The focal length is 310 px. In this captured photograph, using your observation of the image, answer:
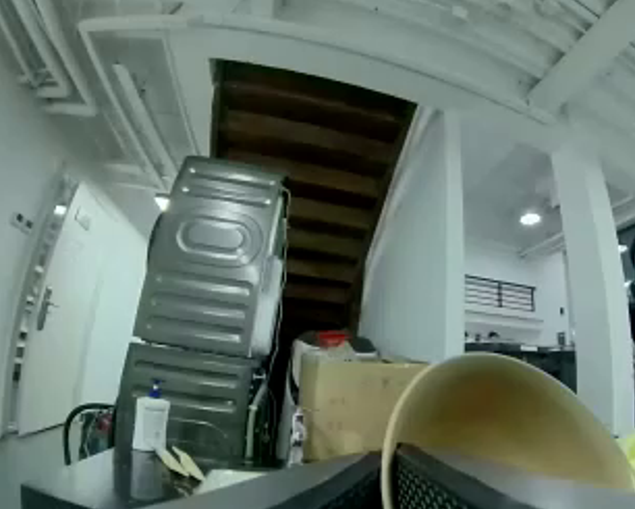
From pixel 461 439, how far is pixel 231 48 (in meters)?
1.933

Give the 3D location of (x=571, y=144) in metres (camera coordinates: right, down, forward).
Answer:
(1.563, -0.761, 1.540)

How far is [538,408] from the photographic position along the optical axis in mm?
110

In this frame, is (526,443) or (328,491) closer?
(328,491)

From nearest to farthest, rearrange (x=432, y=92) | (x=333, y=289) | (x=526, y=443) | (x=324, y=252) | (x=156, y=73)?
(x=526, y=443), (x=432, y=92), (x=156, y=73), (x=324, y=252), (x=333, y=289)

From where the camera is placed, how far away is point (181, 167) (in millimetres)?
1399

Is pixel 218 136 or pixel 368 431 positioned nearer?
pixel 368 431

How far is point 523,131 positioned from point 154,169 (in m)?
2.824

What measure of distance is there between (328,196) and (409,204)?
0.603 meters

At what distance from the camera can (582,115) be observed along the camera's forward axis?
1587mm

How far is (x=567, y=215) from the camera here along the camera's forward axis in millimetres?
1512

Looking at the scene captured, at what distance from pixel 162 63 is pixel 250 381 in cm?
192.9

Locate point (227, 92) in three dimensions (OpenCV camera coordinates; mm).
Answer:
(-583, -997, 1890)

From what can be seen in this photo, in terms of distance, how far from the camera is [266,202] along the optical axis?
4.566ft

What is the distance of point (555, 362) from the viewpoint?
1.394 m

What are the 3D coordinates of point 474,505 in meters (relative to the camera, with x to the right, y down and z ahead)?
(0.034, 0.059, 0.053)

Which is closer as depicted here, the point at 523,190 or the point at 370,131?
the point at 370,131

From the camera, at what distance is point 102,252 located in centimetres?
269.2

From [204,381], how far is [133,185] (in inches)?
97.56

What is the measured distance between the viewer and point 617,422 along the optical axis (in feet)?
2.968

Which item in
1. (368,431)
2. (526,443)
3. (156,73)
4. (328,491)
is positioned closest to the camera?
(328,491)

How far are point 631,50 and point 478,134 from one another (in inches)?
51.26

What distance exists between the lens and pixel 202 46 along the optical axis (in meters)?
1.553
